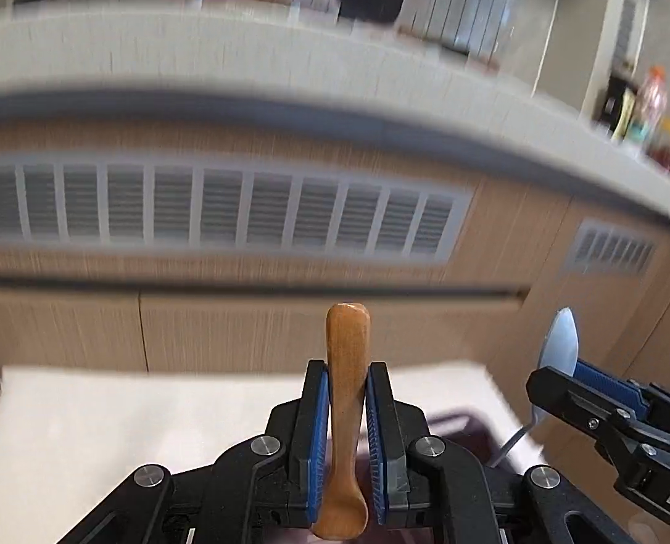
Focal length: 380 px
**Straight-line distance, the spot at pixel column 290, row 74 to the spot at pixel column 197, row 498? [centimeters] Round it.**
23

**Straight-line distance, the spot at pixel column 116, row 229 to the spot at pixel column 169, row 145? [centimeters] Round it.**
8

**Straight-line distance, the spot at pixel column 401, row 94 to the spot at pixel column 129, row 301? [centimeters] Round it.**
28

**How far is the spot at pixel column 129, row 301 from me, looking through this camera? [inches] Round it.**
12

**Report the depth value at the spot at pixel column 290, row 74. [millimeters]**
218

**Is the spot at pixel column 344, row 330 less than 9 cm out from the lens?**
nope

